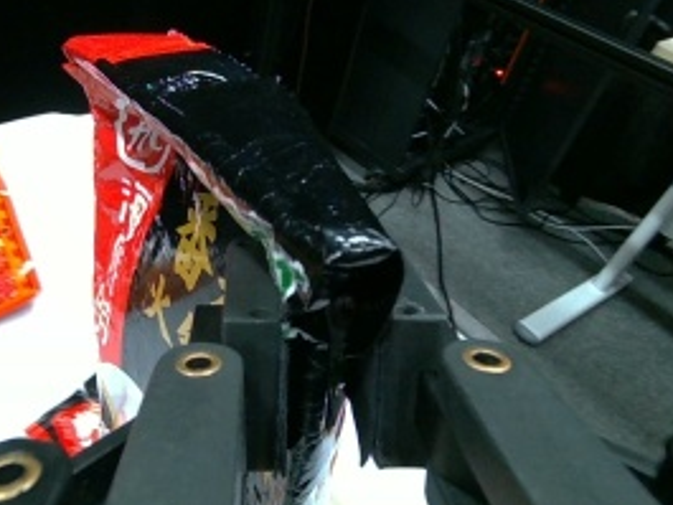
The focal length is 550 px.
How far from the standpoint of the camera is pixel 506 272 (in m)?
1.689

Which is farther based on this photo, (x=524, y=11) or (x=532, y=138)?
(x=532, y=138)

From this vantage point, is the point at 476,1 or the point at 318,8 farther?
the point at 318,8

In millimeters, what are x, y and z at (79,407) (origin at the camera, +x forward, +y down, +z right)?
(328, 97, -160)

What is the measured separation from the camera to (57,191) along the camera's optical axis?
479mm

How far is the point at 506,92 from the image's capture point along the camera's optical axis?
79.26 inches

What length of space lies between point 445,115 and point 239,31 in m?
0.716

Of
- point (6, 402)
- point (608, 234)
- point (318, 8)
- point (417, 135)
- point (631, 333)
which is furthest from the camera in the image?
point (608, 234)

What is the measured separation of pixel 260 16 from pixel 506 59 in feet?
3.013

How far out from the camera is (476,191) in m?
1.975

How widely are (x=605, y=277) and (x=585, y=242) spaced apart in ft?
0.885

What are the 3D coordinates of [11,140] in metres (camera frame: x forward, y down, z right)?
(0.514, -0.113, -0.328)

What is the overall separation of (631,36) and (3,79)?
55.95 inches

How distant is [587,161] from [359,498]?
6.164 ft

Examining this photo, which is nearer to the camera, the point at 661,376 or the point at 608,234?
the point at 661,376

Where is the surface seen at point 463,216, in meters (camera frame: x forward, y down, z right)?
(1.844, -0.116, 0.399)

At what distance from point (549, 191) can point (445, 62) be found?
678mm

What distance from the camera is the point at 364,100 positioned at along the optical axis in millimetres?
1678

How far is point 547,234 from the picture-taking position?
6.211ft

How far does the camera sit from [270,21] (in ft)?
4.783

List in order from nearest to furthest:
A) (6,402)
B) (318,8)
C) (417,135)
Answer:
(6,402)
(318,8)
(417,135)

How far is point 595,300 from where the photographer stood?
1.642 metres

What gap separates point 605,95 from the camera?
1.414 m
